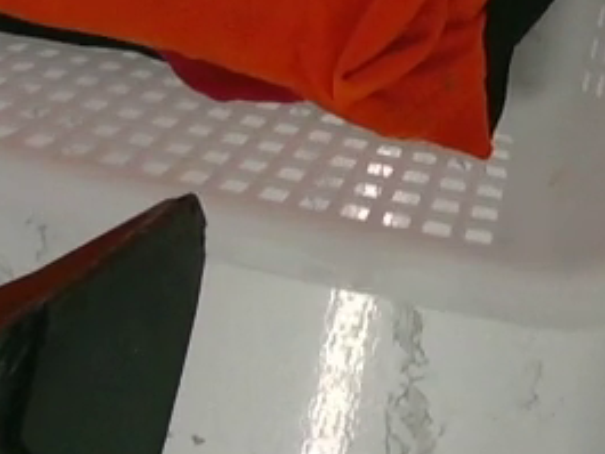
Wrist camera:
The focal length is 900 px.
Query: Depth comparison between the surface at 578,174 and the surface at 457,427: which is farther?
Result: My answer is the surface at 457,427.
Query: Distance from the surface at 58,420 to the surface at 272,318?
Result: About 0.231m apart.
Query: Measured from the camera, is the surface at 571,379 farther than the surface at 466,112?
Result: yes
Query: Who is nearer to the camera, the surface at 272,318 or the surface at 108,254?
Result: The surface at 108,254 is nearer the lens.
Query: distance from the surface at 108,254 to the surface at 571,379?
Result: About 0.230m apart.
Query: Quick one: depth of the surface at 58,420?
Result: 0.105m.
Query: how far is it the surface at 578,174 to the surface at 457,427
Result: 0.123m
